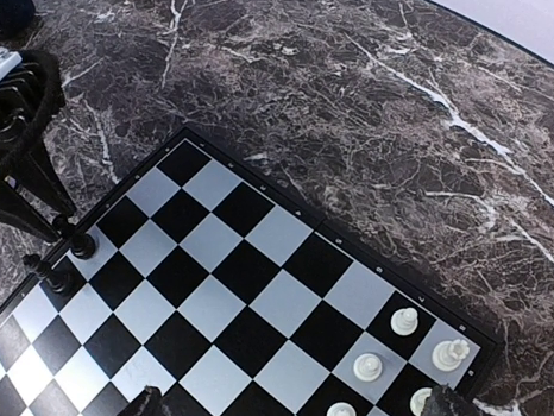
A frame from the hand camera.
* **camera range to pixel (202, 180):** 0.290 meters
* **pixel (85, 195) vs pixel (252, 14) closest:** pixel (85, 195)
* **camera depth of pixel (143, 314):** 0.244 meters
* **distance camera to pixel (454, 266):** 0.255 meters
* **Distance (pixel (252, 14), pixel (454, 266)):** 0.329 meters
